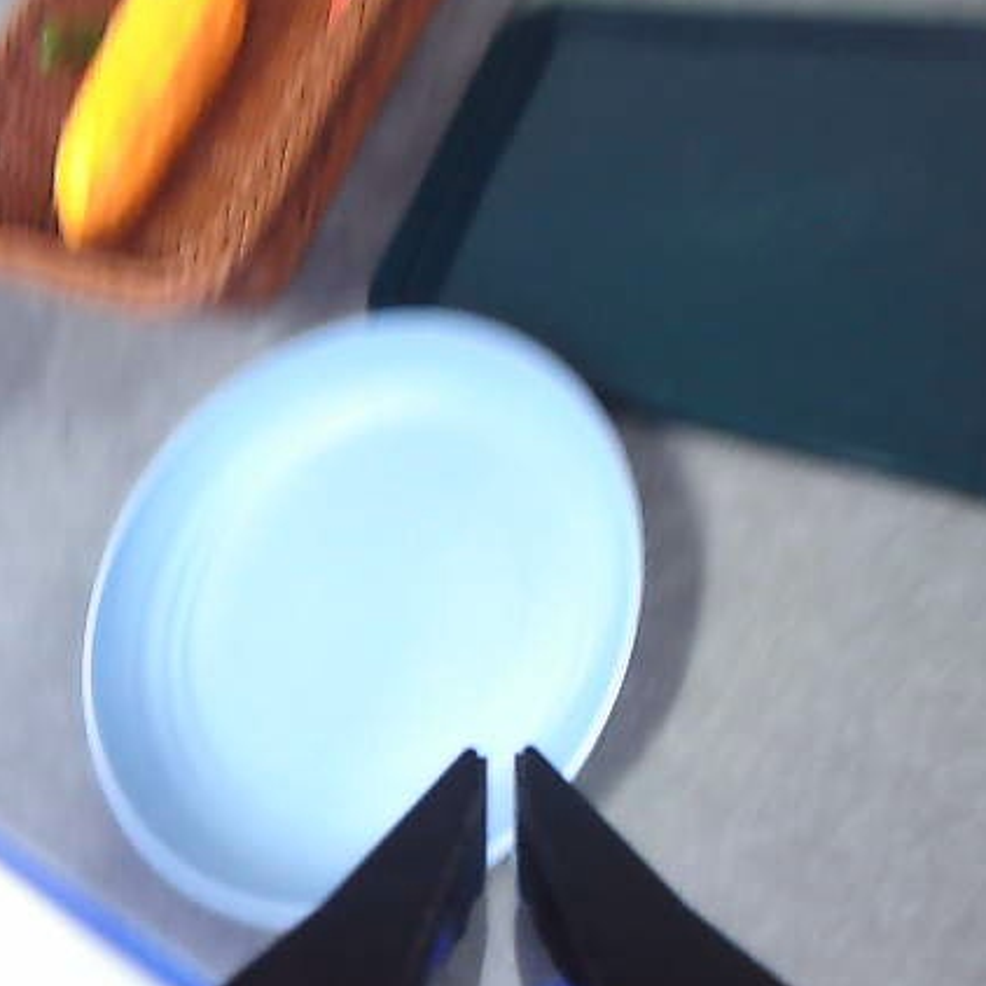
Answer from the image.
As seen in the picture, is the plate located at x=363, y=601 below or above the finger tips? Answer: Above.
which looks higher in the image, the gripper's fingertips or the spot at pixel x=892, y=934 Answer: The gripper's fingertips.
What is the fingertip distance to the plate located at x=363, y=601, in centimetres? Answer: 24 centimetres.
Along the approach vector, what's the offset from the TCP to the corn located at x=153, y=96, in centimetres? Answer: 37 centimetres.
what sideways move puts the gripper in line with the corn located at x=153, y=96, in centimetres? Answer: Left by 14 centimetres.
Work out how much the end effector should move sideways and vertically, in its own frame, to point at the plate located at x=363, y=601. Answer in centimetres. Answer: Left by 4 centimetres and down by 8 centimetres.
